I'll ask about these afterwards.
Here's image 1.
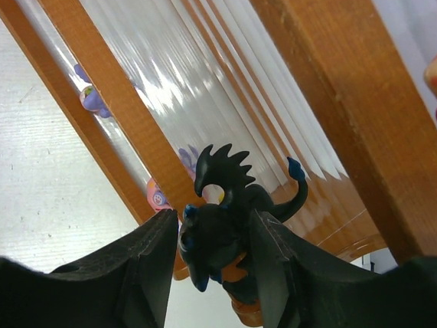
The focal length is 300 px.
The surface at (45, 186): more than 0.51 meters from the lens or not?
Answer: No.
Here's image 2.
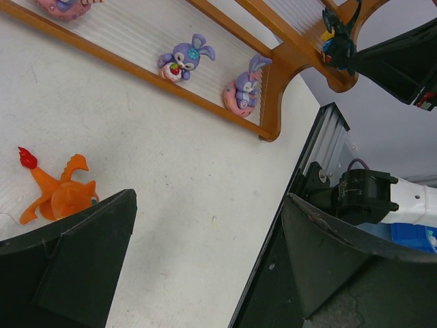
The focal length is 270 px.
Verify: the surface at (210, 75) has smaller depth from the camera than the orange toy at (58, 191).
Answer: No.
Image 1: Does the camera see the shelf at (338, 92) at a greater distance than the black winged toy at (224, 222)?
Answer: No.
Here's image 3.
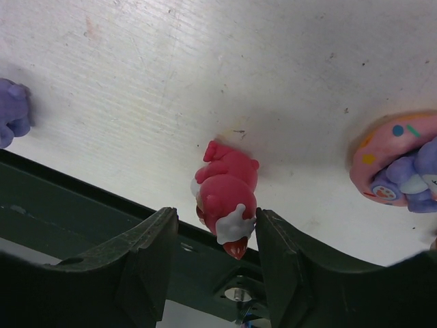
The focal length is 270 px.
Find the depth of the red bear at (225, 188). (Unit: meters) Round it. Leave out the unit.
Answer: 0.14
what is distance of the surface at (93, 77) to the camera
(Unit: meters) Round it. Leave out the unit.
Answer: 0.16
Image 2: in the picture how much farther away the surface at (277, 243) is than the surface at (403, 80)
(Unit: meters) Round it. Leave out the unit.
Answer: 0.18
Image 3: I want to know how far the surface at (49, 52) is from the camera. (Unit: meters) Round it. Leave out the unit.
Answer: 0.16
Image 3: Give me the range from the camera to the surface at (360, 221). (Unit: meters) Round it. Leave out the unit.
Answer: 0.20
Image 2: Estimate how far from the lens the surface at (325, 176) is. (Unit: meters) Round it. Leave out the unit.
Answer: 0.59
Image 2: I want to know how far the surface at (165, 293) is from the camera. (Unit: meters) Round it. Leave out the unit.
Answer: 0.32
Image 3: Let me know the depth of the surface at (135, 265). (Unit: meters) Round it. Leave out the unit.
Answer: 0.07
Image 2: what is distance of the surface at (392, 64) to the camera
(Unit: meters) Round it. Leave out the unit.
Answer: 0.27
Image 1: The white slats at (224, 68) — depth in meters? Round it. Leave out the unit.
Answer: 0.34
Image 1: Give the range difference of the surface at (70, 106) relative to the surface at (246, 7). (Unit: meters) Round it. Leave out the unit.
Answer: -0.05
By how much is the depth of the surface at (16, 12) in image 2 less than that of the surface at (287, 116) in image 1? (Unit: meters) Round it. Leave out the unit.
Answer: 0.11
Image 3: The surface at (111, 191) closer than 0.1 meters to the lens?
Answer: No.
